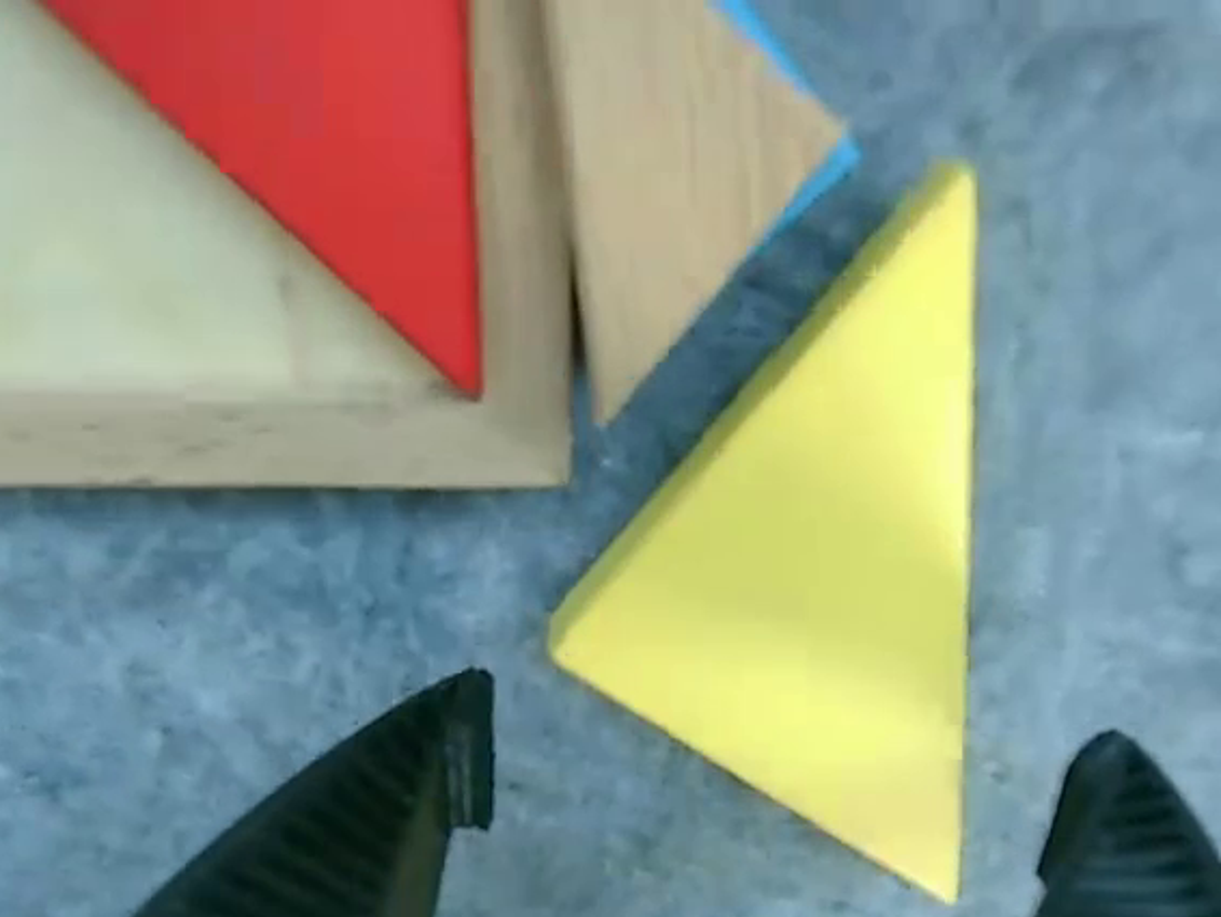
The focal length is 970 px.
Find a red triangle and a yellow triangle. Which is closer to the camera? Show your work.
Red triangle: pixel (326, 102), depth ≈ 9.1 cm
Yellow triangle: pixel (773, 613), depth ≈ 11.4 cm
Comparison: 9.1 < 11.4
Closer: red triangle
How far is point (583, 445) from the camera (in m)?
0.116
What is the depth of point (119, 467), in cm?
10.8
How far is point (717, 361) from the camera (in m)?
0.111
